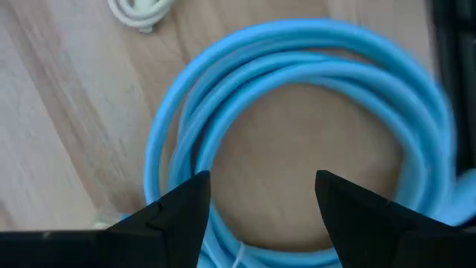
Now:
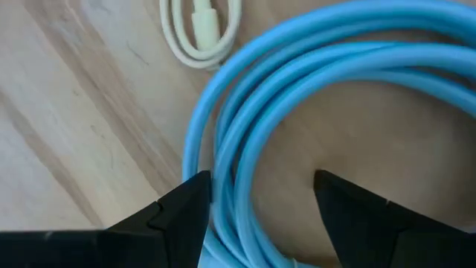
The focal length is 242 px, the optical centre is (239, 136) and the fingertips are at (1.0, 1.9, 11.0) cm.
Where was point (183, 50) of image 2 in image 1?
[121, 9]
